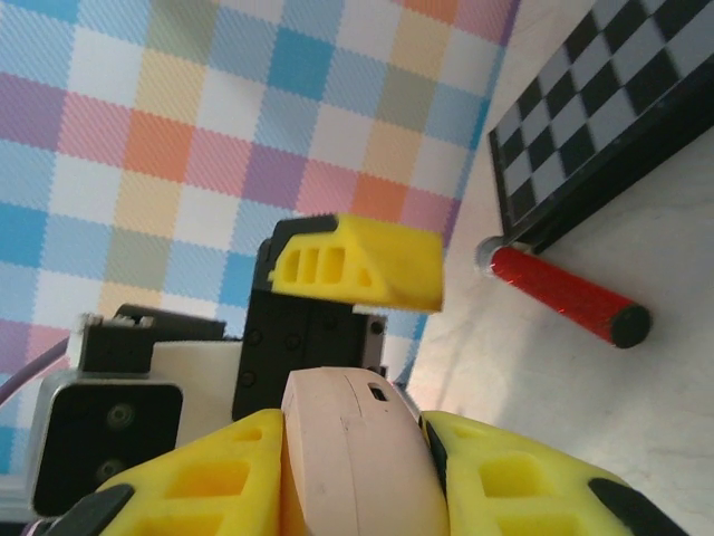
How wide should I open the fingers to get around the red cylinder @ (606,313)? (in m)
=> 0.037 m.
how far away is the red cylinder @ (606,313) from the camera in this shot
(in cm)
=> 34.6 cm.
